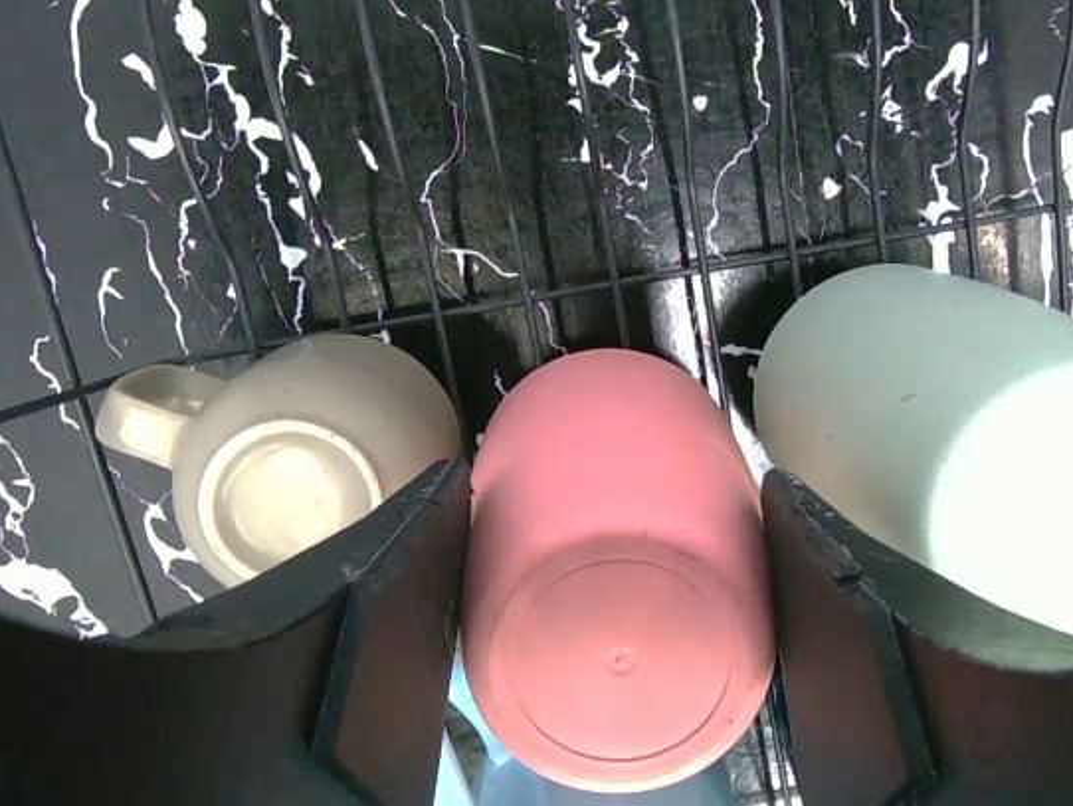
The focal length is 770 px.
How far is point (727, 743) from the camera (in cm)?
13.3
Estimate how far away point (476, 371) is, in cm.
24.7
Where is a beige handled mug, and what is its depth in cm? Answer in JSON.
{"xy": [286, 452], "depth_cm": 16.9}
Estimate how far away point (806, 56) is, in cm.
23.5
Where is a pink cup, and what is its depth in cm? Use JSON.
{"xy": [616, 620], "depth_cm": 12.6}
